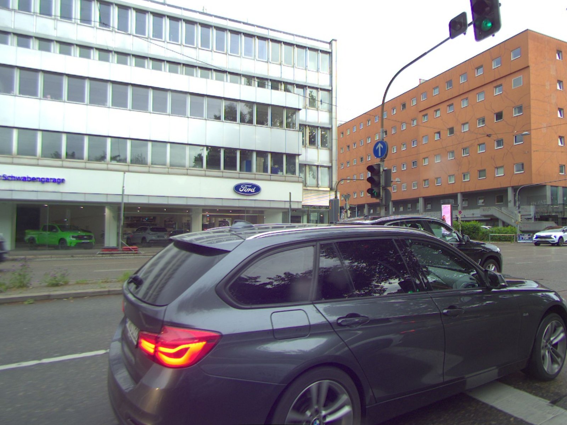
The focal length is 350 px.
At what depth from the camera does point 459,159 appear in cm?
5872

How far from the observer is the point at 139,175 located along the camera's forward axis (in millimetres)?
22724

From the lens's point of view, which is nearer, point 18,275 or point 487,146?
point 18,275

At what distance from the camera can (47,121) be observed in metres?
20.8

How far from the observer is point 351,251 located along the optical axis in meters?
2.72

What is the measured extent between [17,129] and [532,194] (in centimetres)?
6040

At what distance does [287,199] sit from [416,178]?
166ft

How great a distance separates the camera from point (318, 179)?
107ft

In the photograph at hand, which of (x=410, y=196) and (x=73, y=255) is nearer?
(x=73, y=255)

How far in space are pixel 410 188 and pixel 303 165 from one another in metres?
43.0

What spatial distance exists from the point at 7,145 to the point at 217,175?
1402 cm

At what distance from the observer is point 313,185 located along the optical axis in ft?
106

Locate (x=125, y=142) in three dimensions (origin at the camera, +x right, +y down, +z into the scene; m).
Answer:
(-10.36, -4.39, 22.61)

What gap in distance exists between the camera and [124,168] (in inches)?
880

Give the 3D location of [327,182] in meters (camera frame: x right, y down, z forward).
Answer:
(4.10, -2.75, 33.02)

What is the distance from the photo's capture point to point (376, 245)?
8.42 ft

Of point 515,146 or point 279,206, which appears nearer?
point 279,206

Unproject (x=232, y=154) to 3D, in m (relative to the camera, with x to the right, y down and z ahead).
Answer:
(-4.39, -4.78, 30.02)

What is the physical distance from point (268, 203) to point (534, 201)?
145ft

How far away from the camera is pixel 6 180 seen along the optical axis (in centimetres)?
1980

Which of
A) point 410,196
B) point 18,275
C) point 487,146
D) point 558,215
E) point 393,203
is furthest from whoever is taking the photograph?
point 393,203

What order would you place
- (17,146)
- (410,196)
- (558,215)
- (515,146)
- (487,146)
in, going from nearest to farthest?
(17,146), (558,215), (515,146), (487,146), (410,196)

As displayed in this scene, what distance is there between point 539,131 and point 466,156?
990cm
